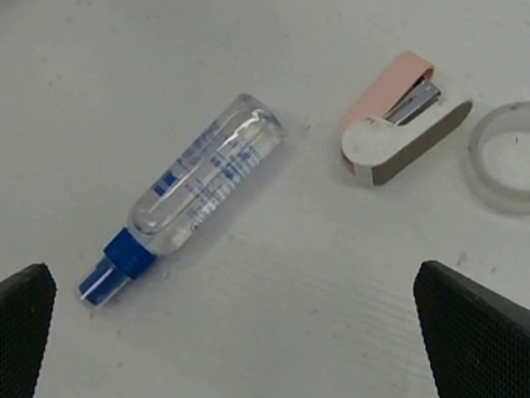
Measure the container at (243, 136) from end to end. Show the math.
Physical size ≈ 13.1 cm
Edges: (85, 300), (269, 109)
Size in pixels = sqrt((269 - 85)^2 + (300 - 109)^2) = 265 px
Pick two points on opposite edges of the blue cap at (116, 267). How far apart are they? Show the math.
Physical size ≈ 3.9 cm
Edges: (83, 300), (140, 244)
Size in pixels = sqrt((140 - 83)^2 + (300 - 244)^2) = 80 px
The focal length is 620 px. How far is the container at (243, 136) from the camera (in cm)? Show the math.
Distance from the camera = focal length * physical size / size in pixels = 620 * 13.1 / 265 = 30.6 cm
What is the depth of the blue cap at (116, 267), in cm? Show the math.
Distance from the camera = focal length * physical size / size in pixels = 620 * 3.9 / 80 = 30.2 cm
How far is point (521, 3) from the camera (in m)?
0.319
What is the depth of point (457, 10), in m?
0.326
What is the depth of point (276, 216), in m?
0.311
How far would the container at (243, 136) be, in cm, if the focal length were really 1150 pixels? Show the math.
Distance from the camera = focal length * physical size / size in pixels = 1150 * 13.1 / 265 = 56.8 cm
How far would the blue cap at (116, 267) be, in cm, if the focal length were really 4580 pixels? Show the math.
Distance from the camera = focal length * physical size / size in pixels = 4580 * 3.9 / 80 = 223.3 cm
